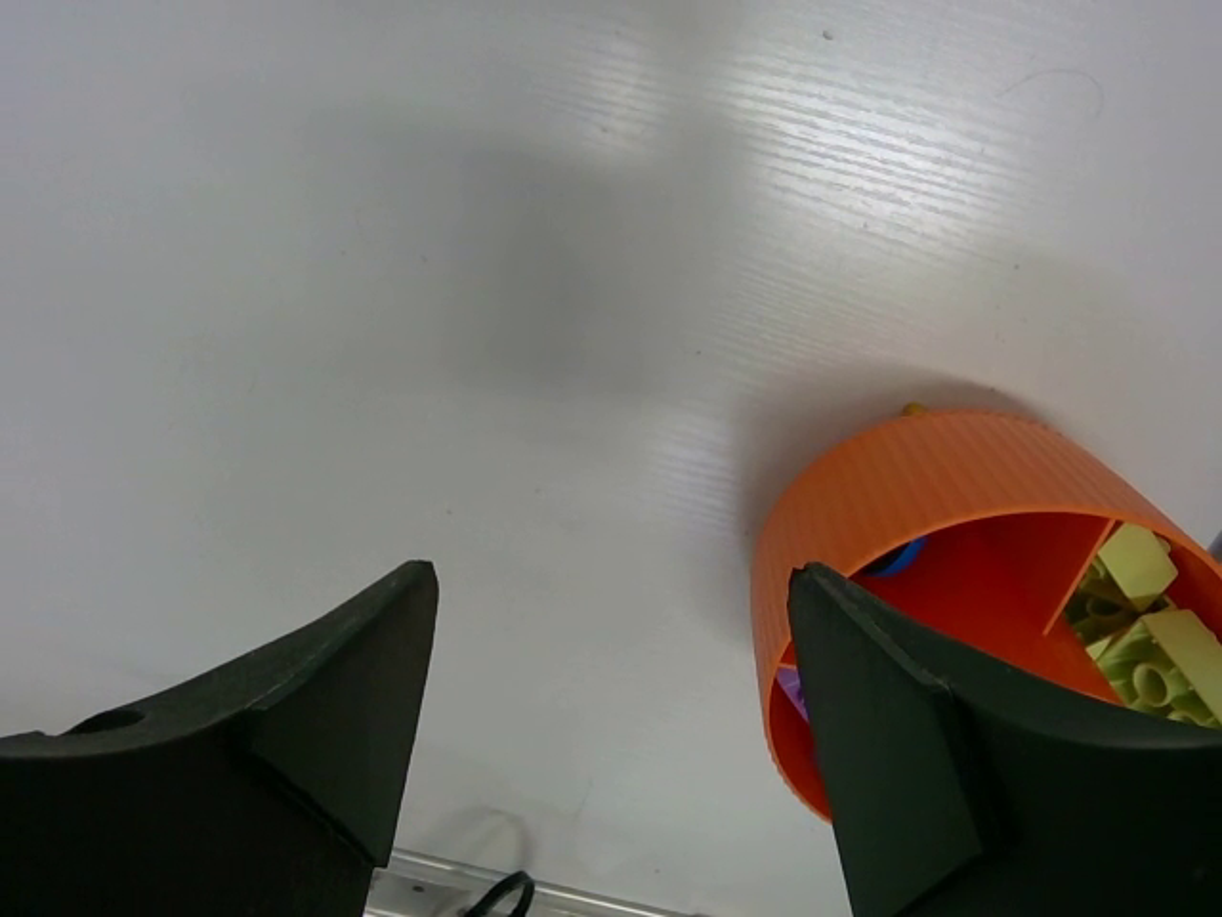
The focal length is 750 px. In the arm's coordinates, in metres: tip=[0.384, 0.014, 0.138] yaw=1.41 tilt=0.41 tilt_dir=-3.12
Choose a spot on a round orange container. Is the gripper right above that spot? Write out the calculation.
Round orange container: pixel (1016, 507)
Spot straight below the gripper: (645, 347)
Offset right in the picture ≈ 0.106 m
Offset up in the picture ≈ -0.014 m
Picture right, in the arm's axes = (cos(yaw), sin(yaw)) = (cos(1.41), sin(1.41)) = (0.160, 0.987)
Picture up, in the arm's axes = (-sin(yaw), cos(yaw)) = (-0.987, 0.160)
Move = offset right × picture right + offset up × picture up = 0.106 × (0.160, 0.987) + (-0.014) × (-0.987, 0.160) = (0.031, 0.102) m
Target = tip + move = (0.384, 0.014) + (0.031, 0.102) = (0.415, 0.116) m
Distance to move = √(0.031² + 0.102²) = 0.107 m
Lined up (within 0.02 m)? 0.107 ≥ 0.02, so no
